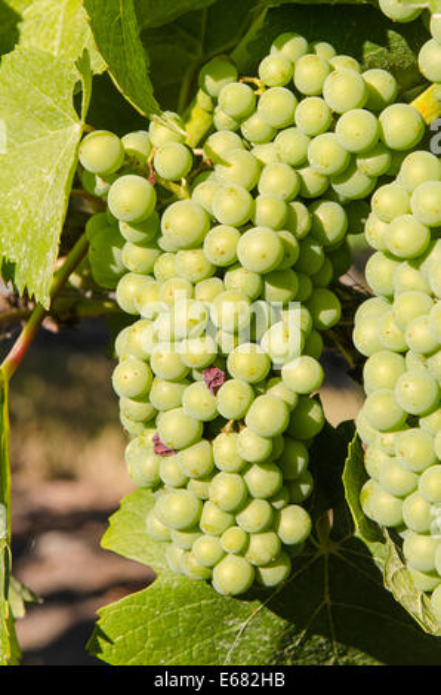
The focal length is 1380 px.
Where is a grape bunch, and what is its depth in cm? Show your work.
Pixel: (236, 295)
Edge pixels: (196, 578), (280, 37)
Size in pixels = sqrt((280 - 196)**2 + (578 - 37)**2) = 547 px
True size ~ 16.0 cm
Depth = focal length * true size / size in pixels = 1380 * 16.0 / 547 = 40.4 cm
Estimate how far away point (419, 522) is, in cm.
38.9
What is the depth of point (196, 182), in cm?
40.8
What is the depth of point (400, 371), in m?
0.393
